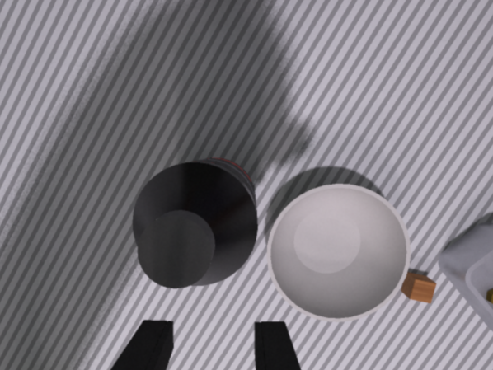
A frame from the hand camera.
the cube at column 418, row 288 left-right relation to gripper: right
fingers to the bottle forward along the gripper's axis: 0.5 in
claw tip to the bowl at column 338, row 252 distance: 7.8 in
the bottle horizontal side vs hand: left
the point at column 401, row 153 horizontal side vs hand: right
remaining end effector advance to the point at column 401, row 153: 7.0 in
